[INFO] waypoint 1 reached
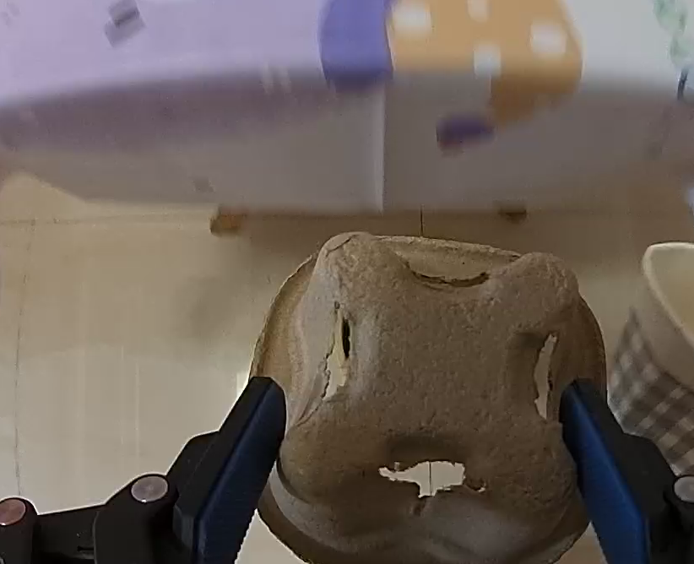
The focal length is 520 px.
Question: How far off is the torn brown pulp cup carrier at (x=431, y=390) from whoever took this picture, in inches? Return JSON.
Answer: {"answer_in": 3.9}

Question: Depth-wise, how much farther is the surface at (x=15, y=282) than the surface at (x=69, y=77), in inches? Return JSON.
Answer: {"answer_in": 26.7}

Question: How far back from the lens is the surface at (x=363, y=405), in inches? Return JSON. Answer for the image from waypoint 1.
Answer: {"answer_in": 3.9}

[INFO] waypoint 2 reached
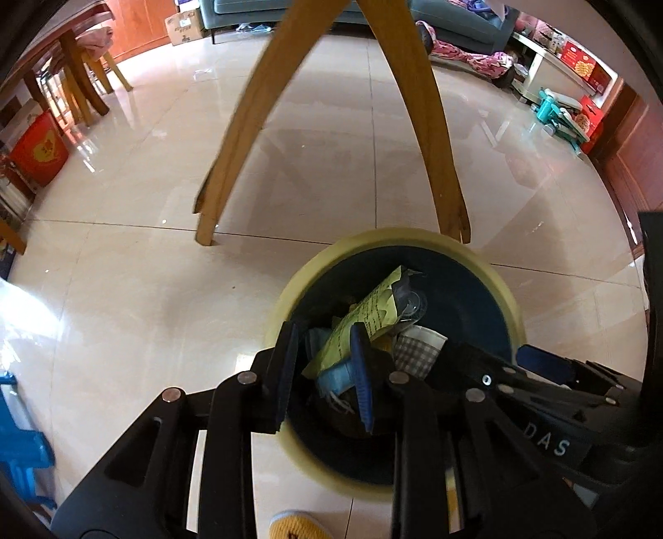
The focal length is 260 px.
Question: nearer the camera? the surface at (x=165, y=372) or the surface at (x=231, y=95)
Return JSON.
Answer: {"answer": "surface at (x=165, y=372)"}

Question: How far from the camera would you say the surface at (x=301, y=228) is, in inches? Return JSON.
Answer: {"answer_in": 20.5}

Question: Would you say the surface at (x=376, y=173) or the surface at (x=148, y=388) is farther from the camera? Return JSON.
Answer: {"answer": "surface at (x=376, y=173)"}

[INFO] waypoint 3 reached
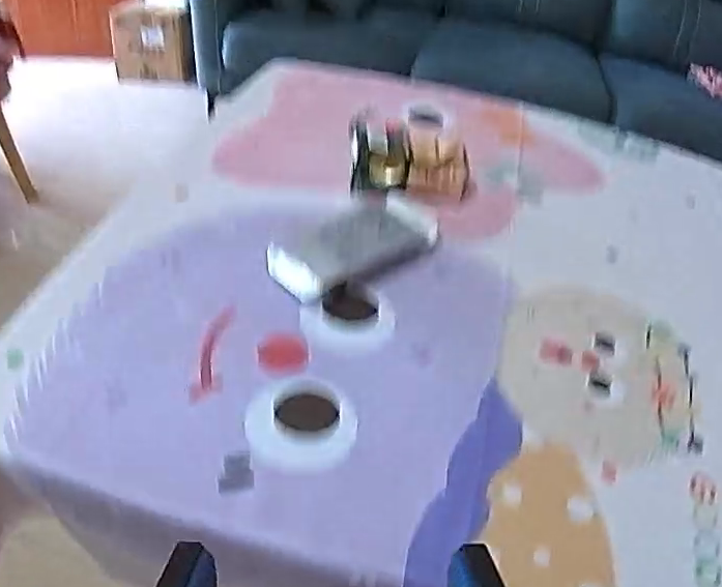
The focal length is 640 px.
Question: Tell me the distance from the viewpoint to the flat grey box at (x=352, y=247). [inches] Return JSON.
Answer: {"answer_in": 19.0}

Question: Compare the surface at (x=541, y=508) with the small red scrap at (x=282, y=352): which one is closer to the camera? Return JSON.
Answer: {"answer": "surface at (x=541, y=508)"}

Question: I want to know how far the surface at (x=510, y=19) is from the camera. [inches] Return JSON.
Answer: {"answer_in": 83.4}

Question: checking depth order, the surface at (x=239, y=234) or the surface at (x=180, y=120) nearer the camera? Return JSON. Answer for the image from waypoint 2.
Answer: {"answer": "surface at (x=239, y=234)"}

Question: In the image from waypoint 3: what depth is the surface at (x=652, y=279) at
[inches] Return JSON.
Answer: {"answer_in": 20.6}

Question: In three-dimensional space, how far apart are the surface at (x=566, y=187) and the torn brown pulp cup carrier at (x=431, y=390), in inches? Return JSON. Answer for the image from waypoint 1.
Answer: {"answer_in": 9.3}

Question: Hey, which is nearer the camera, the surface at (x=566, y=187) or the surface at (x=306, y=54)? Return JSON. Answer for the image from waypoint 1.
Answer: {"answer": "surface at (x=306, y=54)"}

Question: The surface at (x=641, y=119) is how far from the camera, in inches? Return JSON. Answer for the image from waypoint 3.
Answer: {"answer_in": 66.1}

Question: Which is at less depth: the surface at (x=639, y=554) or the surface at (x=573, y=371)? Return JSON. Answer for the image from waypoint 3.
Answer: {"answer": "surface at (x=639, y=554)"}

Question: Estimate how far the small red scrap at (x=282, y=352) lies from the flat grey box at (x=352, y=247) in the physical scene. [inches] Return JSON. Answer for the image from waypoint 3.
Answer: {"answer_in": 4.4}

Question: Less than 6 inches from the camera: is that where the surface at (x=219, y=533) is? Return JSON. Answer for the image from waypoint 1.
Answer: {"answer": true}

